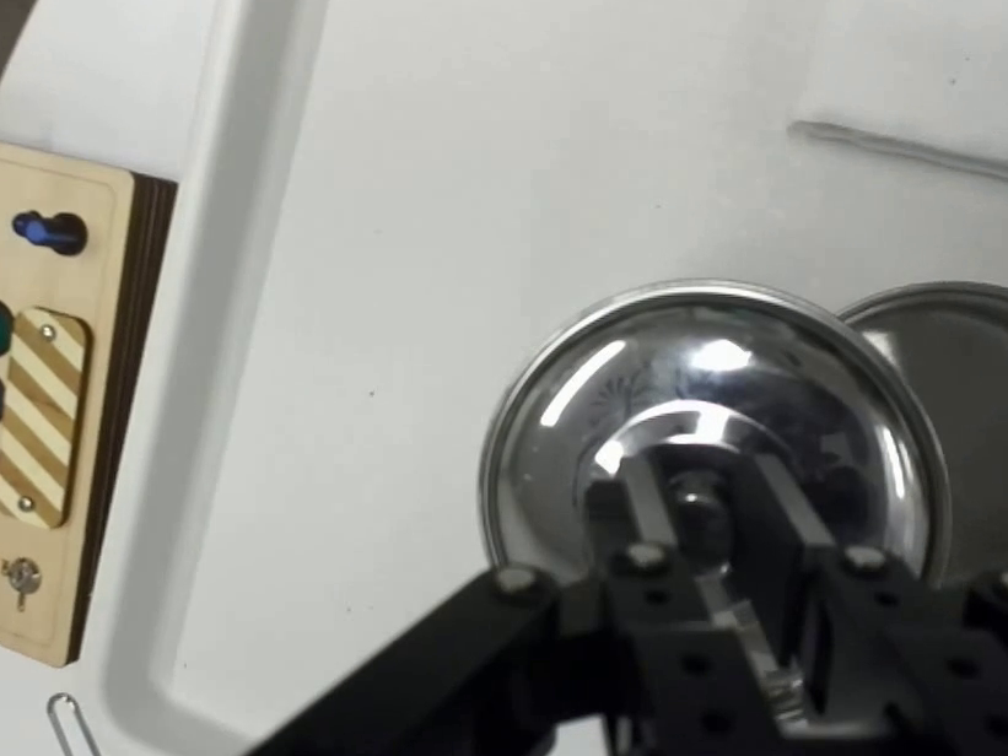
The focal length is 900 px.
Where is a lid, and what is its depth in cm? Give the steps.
Pixel: (707, 363)
Opposite edges: (488, 434), (928, 423)
Size in the image = √((928 - 488)² + (434 - 423)²) = 440 px
Real size ≈ 8.8 cm
Depth = focal length × real size / size in the image = 900 × 8.8 / 440 = 18.0 cm
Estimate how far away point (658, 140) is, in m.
0.289
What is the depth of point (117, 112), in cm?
35.4
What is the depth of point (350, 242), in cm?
32.5
